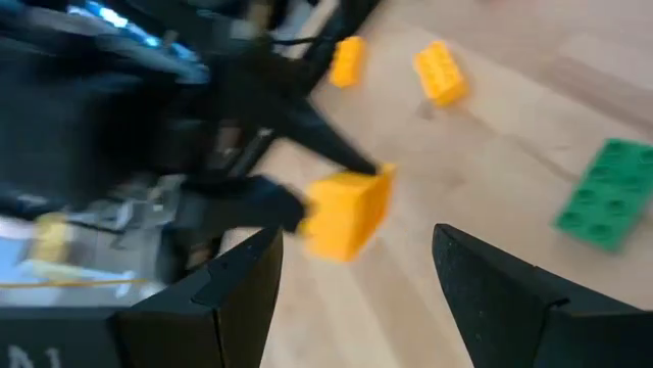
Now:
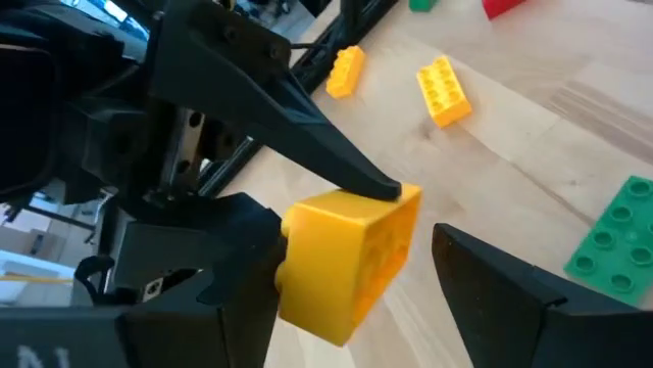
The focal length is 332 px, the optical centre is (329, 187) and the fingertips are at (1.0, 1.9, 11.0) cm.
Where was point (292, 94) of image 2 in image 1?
[305, 102]
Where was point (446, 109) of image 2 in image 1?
[444, 90]
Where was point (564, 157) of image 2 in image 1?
[552, 126]
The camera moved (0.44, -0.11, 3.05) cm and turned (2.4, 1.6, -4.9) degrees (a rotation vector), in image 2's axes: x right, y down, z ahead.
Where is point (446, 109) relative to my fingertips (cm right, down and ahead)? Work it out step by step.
Match in image 1: (444, 90)
Lens distortion: small
With the camera's turn undone = (444, 90) rotated by (-2.4, -1.6, 4.9) degrees = (440, 115)
Disparity in x = 440 - 446 = -6 px, too small to triangulate
Depth by eye ≈ 28.4 cm
Right of the camera = (x - centre x) × depth / focal length = (446 - 329) × 28.4 / 332 = 10.0 cm
Down from the camera = (y - centre y) × depth / focal length = (109 - 187) × 28.4 / 332 = -6.7 cm
From the fingertips = (right, down, depth) - fingertips = (10.0, -6.7, 28.4) - (1.0, 1.9, 11.0) = (9.0, -8.6, 17.4) cm
Between the fingers? no
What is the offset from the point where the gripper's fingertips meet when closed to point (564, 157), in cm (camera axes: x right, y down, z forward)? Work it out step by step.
Match in image 1: (552, 126)
Lens distortion: small
With the camera's turn undone = (552, 126) rotated by (-2.4, -1.6, 4.9) degrees = (541, 160)
Disparity in x = 541 - 564 = -23 px
Pixels from centre = 541 - 329 = 212 px
Depth = (focal length × move right - pixels from centre × move ahead) / disparity = (332 × 0.44 - 212 × 3.05) / (-23) = (146.08 - 646.6) / (-23) = -500.52 / (-23) = 21.8 cm
Right of the camera ≈ 15.7 cm
Down from the camera ≈ -2.0 cm
From the fingertips = (right, down, depth) - fingertips = (15.7, -2.0, 21.8) - (1.0, 1.9, 11.0) = (14.7, -3.9, 10.8) cm
Between the fingers? no
